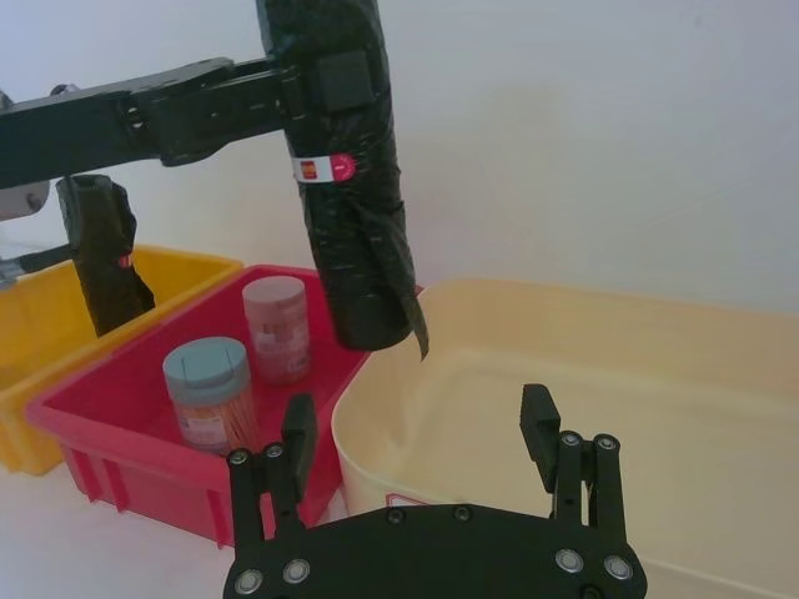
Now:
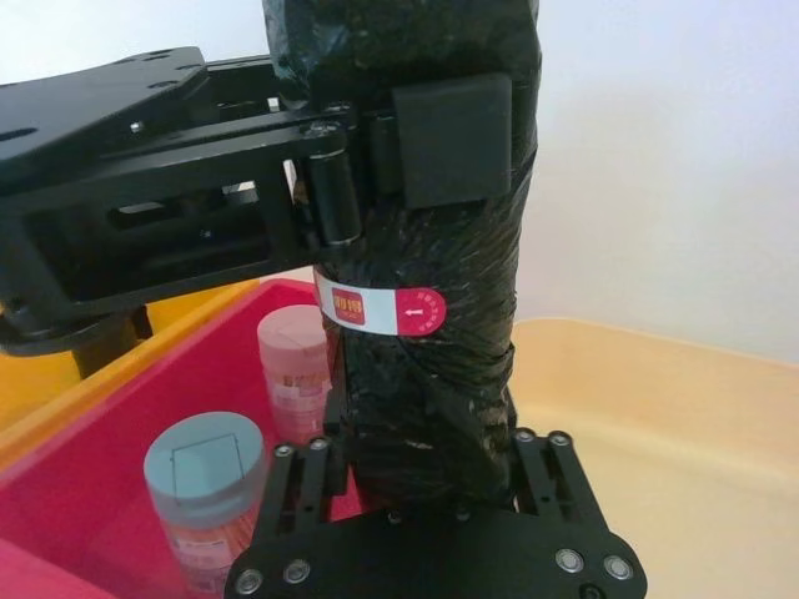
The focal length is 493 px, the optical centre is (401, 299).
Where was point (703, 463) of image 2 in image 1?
[594, 384]
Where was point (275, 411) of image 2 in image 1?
[257, 357]
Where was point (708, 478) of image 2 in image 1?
[596, 393]
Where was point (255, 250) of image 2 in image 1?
moved
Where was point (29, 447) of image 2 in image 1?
[77, 370]
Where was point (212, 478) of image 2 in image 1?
[211, 370]
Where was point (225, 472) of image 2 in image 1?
[219, 366]
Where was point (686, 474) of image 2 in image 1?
[579, 392]
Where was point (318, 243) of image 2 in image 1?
moved
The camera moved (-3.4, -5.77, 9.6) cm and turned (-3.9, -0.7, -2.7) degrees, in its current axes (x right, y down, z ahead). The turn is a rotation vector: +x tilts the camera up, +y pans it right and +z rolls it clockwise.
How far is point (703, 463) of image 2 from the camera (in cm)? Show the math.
In image 1: (594, 384)
Lens distortion: small
With the camera's turn undone = (594, 384) rotated by (3.9, 0.7, 2.7) degrees = (596, 359)
Disparity in x = 596 − 703 = -107 px
Pixels from centre = 596 − 401 = 195 px
Depth = (focal length × move right − pixels from centre × move ahead) / disparity = (493 × (-3.4) − 195 × 9.6) / (-107) = (-1676.2 − 1872) / (-107) = -3548.2 / (-107) = 33.2 cm
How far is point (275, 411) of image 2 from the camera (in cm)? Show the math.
In image 1: (257, 357)
Lens distortion: small
With the camera's turn undone = (257, 357) rotated by (3.9, 0.7, 2.7) degrees = (262, 316)
Disparity in y = 316 − 411 = -95 px
Pixels from centre = 316 − 299 = 17 px
Depth = (focal length × move down − pixels from centre × move ahead) / disparity = (493 × (-5.77) − 17 × 9.6) / (-95) = (-2844.61 − 163.2) / (-95) = -3007.81 / (-95) = 31.7 cm
